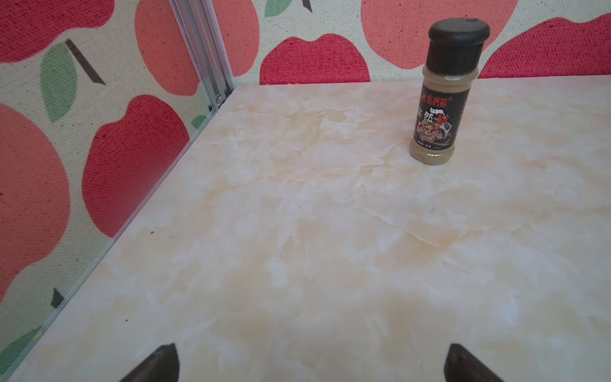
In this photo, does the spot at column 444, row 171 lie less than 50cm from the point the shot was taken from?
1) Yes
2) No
1

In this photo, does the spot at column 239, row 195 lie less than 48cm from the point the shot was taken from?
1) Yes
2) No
1

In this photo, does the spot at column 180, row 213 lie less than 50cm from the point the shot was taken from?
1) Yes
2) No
1

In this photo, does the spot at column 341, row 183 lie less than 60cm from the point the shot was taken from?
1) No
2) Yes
2

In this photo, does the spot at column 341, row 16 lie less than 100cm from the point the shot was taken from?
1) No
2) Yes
2

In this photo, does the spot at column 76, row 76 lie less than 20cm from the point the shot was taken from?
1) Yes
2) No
2

